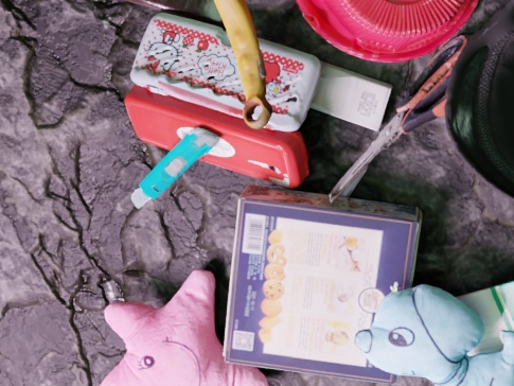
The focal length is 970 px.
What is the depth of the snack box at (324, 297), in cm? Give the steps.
Edge pixels: (231, 258), (412, 284)
Physical size across the line of sight ≈ 18.7 cm
Size in the image = √((412 − 231)² + (284 − 258)²) = 183 px
Distance from the camera = focal length × physical size / size in the image = 970 × 18.7 / 183 = 99.1 cm
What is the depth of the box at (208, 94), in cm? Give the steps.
Edge pixels: (125, 97), (307, 152)
Physical size across the line of sight ≈ 19.1 cm
Size in the image = √((307 − 125)² + (152 − 97)²) = 190 px
Distance from the camera = focal length × physical size / size in the image = 970 × 19.1 / 190 = 97.5 cm
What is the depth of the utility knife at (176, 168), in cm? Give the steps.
Edge pixels: (133, 205), (210, 131)
Physical size across the line of sight ≈ 11.1 cm
Size in the image = √((210 − 133)² + (205 − 131)²) = 107 px
Distance from the camera = focal length × physical size / size in the image = 970 × 11.1 / 107 = 100.6 cm
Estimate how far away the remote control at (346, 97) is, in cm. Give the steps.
Edge pixels: (316, 86), (386, 109)
Physical size across the line of sight ≈ 7.5 cm
Size in the image = √((386 − 316)² + (109 − 86)²) = 74 px
Distance from the camera = focal length × physical size / size in the image = 970 × 7.5 / 74 = 98.3 cm
